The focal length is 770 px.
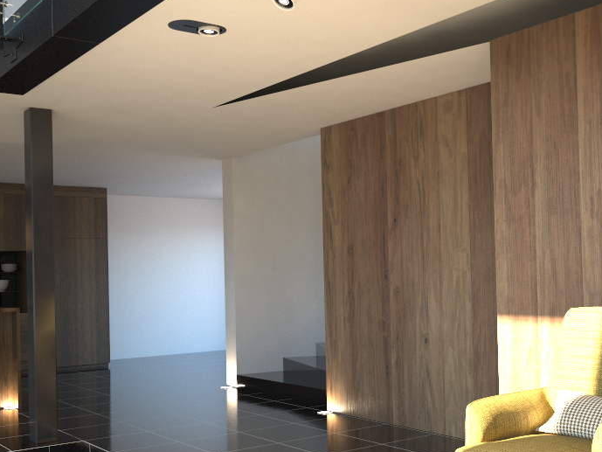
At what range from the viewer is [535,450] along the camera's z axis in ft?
10.7

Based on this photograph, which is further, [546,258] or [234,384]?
[234,384]

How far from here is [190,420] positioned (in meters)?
6.97

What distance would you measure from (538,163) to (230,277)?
5237 millimetres

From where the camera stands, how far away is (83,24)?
13.9ft

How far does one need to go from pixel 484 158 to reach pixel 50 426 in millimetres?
4005

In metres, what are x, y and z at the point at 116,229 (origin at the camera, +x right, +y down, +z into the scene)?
(-3.03, 0.06, 12.72)

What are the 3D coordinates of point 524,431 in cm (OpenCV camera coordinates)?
(109, 100, 375)

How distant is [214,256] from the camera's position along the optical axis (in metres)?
13.8

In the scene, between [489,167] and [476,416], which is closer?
[476,416]

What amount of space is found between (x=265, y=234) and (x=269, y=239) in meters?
0.08

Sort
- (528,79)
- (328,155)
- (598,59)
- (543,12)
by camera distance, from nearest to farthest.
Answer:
(598,59) < (528,79) < (543,12) < (328,155)

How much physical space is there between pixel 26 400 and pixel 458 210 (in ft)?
17.1

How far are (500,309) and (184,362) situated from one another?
26.1 ft

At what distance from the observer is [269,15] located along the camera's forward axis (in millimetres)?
4231

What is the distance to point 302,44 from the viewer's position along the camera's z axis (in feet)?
15.6

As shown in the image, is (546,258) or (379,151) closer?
(546,258)

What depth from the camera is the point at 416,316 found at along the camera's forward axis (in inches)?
250

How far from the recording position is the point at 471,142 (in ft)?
19.5

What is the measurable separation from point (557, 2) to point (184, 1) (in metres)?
2.51

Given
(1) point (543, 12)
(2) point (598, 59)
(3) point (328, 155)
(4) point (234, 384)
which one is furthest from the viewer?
(4) point (234, 384)

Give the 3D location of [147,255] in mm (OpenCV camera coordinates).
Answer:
(-2591, 502, 13008)

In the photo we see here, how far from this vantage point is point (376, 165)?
680 centimetres
